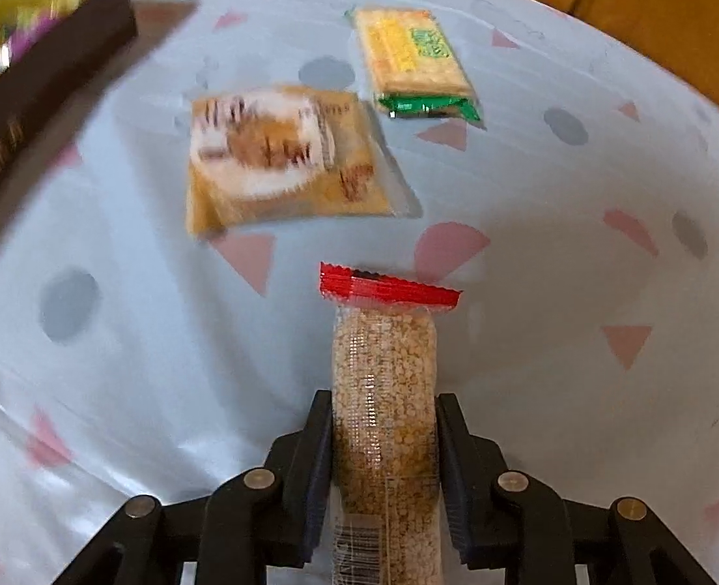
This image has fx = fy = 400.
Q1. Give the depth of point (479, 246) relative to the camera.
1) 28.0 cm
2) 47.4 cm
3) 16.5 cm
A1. 3

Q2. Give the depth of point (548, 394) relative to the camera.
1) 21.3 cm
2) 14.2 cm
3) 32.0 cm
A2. 2

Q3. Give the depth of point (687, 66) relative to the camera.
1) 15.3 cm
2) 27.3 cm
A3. 2

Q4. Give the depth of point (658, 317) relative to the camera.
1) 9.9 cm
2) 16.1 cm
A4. 2

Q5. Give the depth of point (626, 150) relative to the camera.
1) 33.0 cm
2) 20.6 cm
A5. 2

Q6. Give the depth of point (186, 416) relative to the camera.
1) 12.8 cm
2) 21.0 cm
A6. 1

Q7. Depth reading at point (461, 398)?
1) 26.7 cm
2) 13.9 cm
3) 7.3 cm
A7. 2

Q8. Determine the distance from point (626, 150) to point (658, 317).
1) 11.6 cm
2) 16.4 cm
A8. 1

